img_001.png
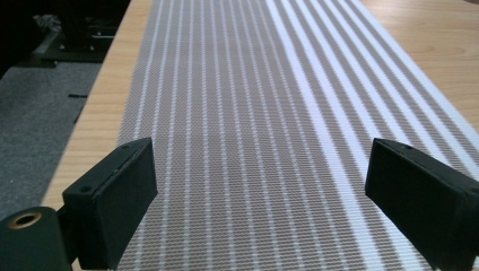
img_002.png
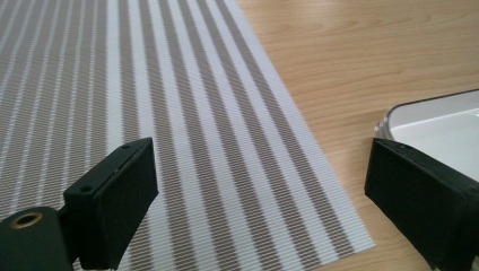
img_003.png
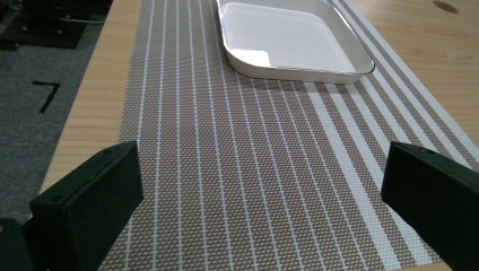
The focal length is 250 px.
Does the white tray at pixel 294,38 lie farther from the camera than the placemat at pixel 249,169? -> Yes.
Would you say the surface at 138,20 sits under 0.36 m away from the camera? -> Yes.
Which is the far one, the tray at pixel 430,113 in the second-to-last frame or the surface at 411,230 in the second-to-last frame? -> The tray at pixel 430,113 in the second-to-last frame.
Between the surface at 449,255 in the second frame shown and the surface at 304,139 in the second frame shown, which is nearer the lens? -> The surface at 449,255 in the second frame shown.
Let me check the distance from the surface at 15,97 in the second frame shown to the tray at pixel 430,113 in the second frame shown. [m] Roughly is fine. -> 0.32 m.
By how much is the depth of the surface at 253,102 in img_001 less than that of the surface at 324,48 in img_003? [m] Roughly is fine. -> 0.06 m.
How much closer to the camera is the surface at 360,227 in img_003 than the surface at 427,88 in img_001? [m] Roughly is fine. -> 0.10 m.
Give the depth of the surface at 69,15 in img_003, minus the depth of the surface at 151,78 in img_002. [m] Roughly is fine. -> 1.02 m.
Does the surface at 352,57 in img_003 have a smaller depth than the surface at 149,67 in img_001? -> No.
